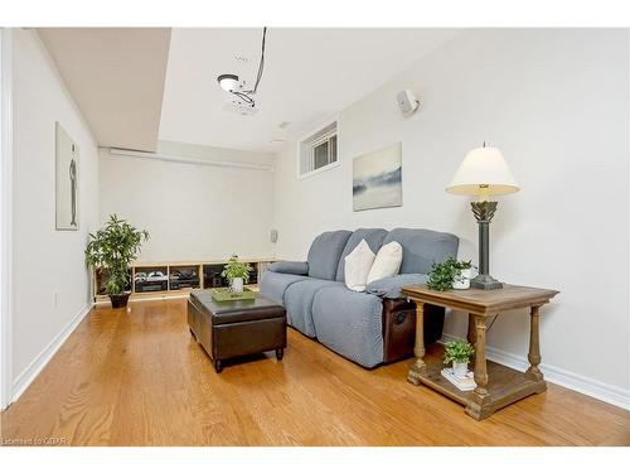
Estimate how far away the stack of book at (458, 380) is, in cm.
181.9
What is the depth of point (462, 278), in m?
1.91
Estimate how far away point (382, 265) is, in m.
2.51
